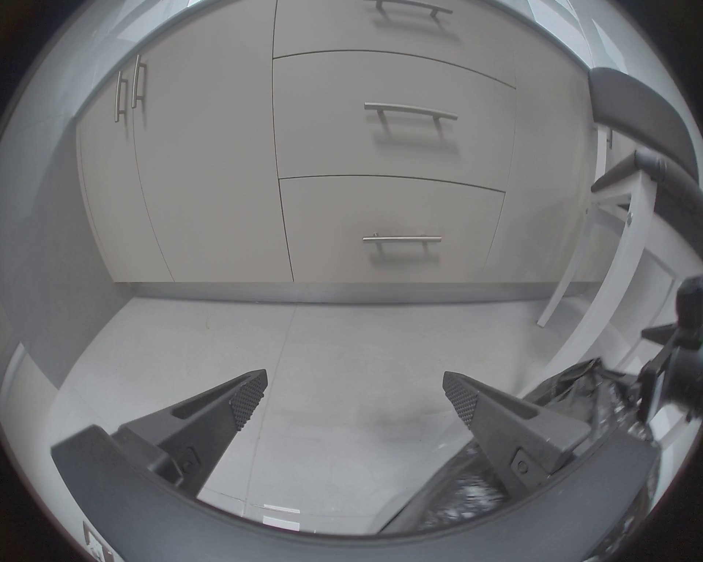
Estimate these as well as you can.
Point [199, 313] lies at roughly 48cm from the camera.
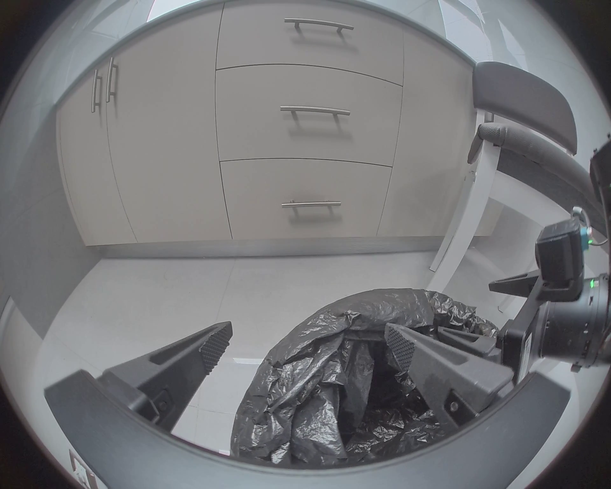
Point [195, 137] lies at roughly 30cm from the camera.
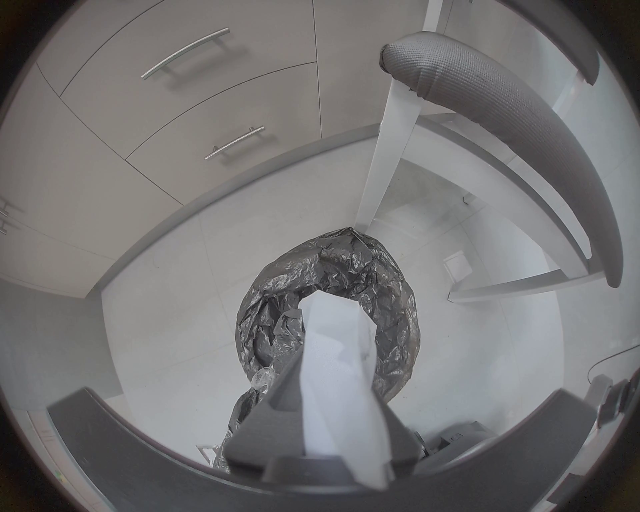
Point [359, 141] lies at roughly 59cm from the camera.
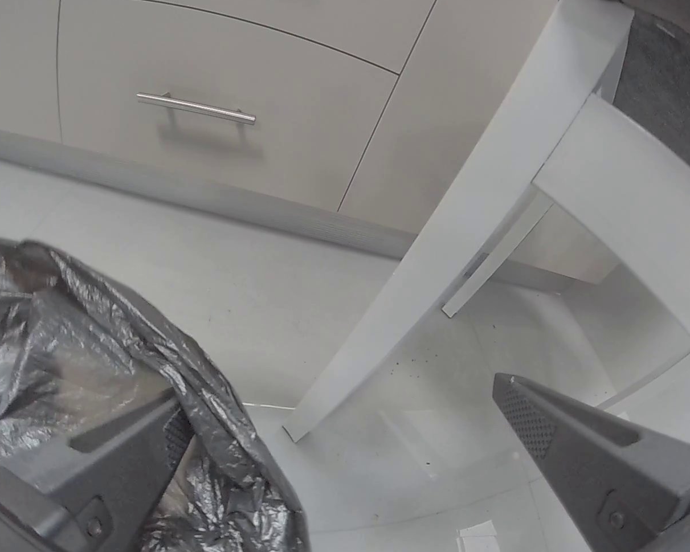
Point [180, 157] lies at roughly 36cm from the camera.
